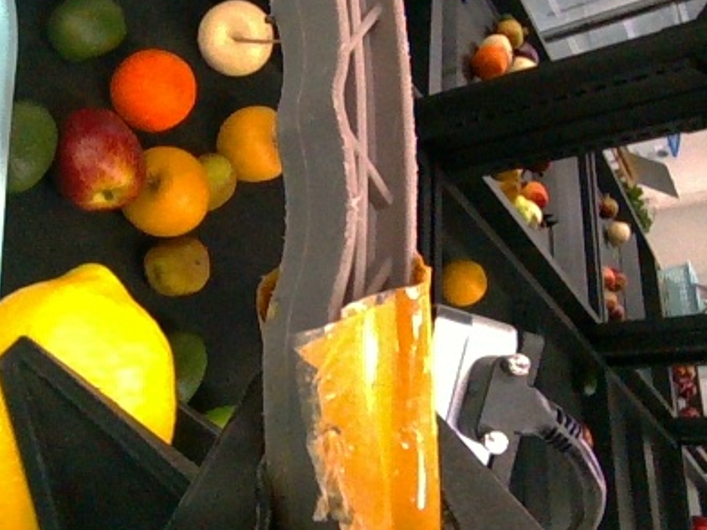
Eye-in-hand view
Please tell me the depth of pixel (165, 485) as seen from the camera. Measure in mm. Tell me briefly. 103 mm, roughly.
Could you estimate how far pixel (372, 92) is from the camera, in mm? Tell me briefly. Somewhere near 77 mm.
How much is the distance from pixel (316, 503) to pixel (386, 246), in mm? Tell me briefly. About 26 mm.
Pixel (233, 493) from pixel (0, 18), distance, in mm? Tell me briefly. Best guess: 274 mm.
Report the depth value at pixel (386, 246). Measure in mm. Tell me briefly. 74 mm.
